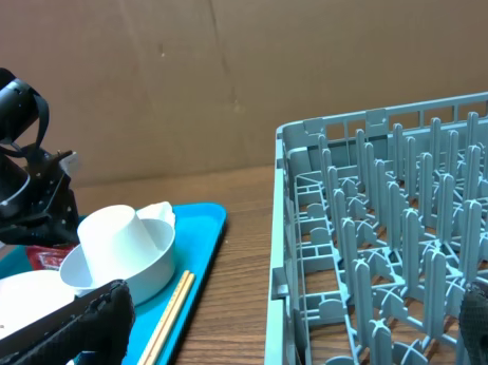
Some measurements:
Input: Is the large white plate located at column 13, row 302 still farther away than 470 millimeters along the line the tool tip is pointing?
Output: No.
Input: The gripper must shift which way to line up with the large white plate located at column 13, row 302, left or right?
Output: I'd say left.
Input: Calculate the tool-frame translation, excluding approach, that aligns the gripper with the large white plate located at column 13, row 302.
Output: It's 310 millimeters left and 211 millimeters down.
